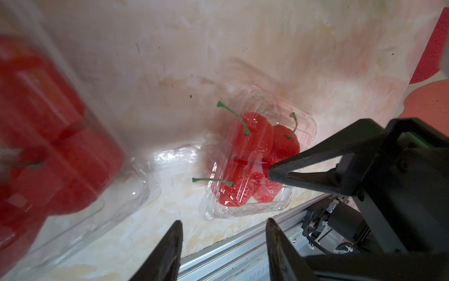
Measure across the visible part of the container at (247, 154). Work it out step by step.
Physical size: about 14.3 cm
Edges: (240, 215), (280, 97)
Apparent size = sqrt((280 - 240)^2 + (215 - 97)^2) = 125 px
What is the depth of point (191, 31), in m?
0.106
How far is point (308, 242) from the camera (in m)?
0.384
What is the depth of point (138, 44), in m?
0.093
